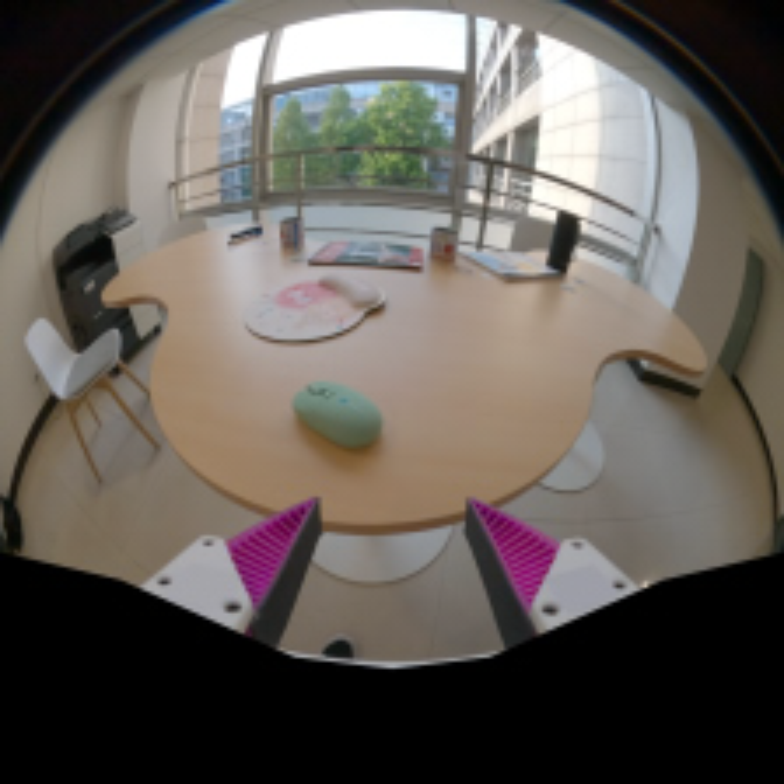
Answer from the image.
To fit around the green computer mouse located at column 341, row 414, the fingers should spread 48 mm.
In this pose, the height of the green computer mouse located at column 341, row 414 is 34 mm.
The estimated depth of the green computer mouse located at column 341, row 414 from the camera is 289 mm.
